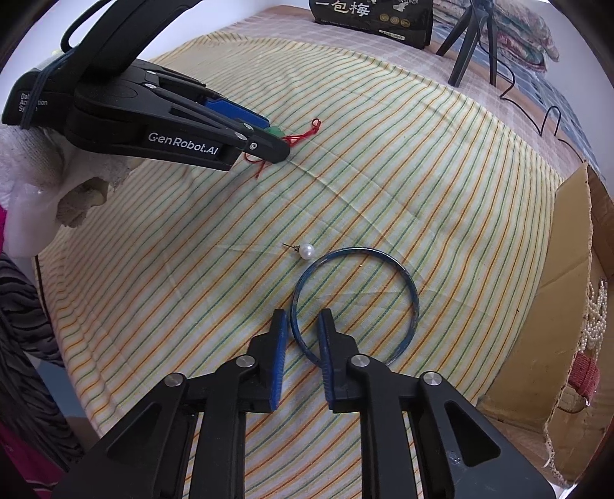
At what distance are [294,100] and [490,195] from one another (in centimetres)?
18.7

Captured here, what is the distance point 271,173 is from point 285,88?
0.379ft

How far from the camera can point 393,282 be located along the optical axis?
12.3 centimetres

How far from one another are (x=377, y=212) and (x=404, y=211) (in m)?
0.018

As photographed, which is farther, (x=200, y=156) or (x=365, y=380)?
(x=200, y=156)

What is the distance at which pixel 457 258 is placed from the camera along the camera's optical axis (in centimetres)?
12.4

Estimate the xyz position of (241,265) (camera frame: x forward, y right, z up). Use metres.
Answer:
(0.132, -0.035, -0.006)

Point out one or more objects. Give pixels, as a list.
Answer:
- blue bangle (354,303)
- red strap (583,370)

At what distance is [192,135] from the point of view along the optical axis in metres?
0.078

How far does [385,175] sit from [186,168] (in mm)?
150

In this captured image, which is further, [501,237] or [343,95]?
[343,95]

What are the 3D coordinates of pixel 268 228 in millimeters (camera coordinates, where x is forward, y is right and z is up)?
(138, -20, 15)

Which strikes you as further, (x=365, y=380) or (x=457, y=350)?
(x=457, y=350)

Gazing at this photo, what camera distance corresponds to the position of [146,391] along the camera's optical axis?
0.107 metres

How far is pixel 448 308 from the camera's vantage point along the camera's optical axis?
0.114m

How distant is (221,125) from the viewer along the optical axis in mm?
93

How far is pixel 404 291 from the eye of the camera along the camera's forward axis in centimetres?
12.0

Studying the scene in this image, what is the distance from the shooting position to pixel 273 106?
7.09 inches
